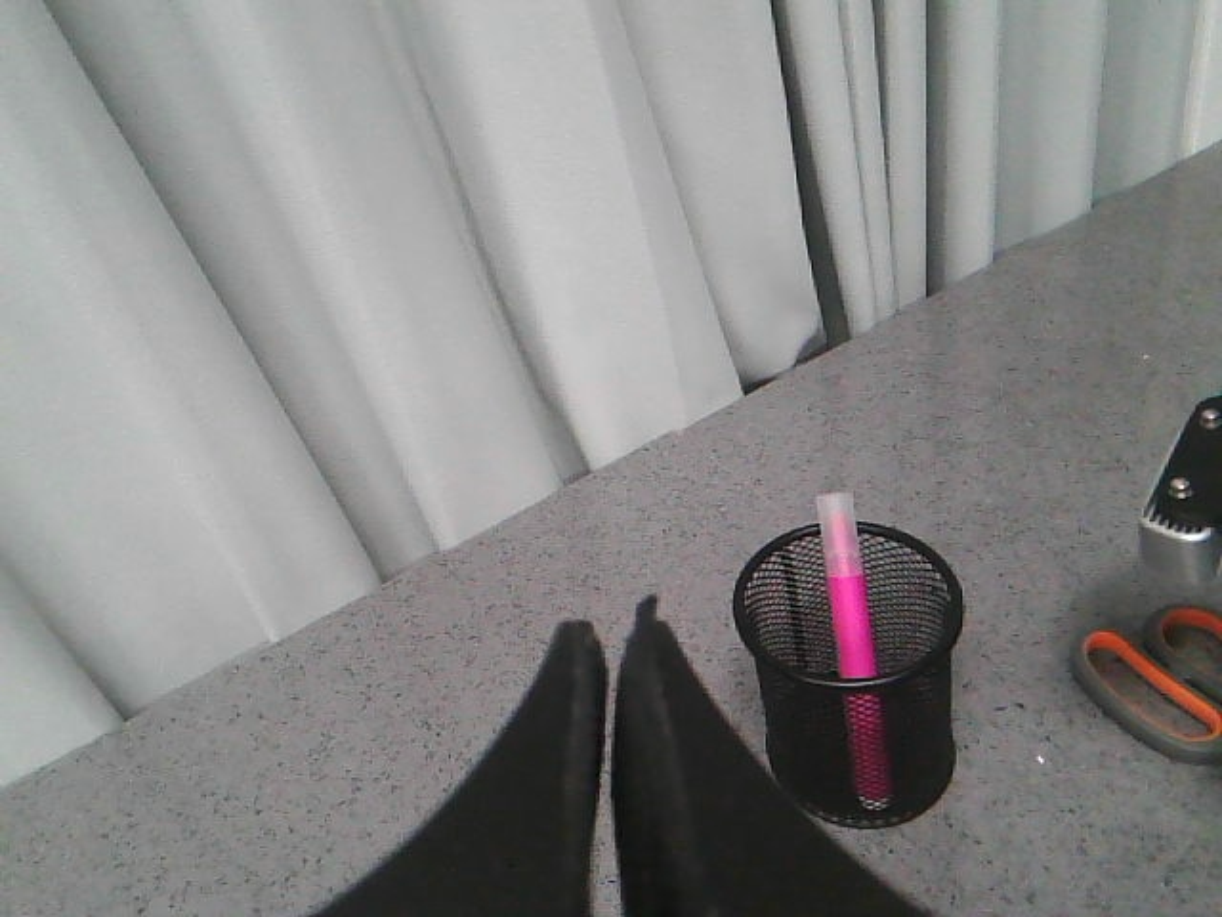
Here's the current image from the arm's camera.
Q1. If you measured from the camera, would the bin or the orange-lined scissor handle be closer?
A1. the bin

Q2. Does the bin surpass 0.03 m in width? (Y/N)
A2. Y

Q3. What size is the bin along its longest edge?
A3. about 0.137 m

